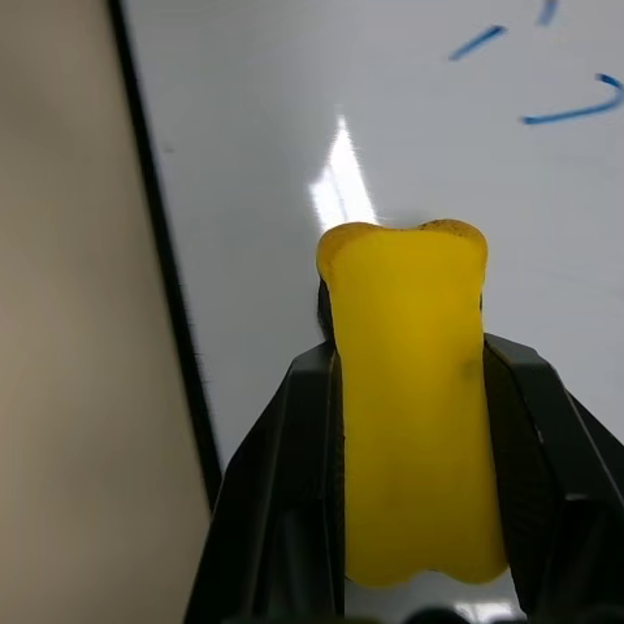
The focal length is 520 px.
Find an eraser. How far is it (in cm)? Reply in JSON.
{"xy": [414, 429], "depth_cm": 8.5}
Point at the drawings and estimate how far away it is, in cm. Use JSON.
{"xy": [576, 113], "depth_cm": 14.4}
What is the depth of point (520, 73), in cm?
14.6
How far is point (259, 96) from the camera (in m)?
0.139
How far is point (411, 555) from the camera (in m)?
0.080
